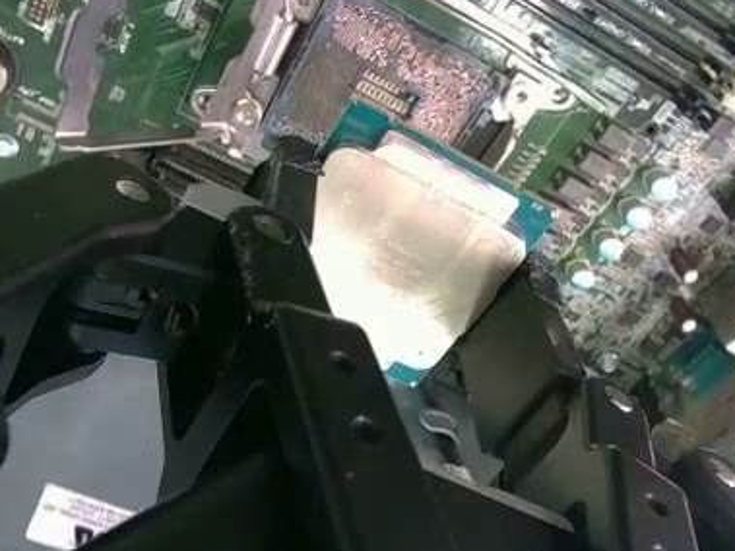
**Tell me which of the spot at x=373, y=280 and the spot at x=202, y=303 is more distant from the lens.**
the spot at x=373, y=280

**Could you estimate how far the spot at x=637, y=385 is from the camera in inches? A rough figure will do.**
12in

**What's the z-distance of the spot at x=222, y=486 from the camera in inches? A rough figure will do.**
3in

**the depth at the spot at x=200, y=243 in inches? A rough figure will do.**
4in

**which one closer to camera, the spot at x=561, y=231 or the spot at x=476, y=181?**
the spot at x=476, y=181

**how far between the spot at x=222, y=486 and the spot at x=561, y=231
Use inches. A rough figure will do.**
8in

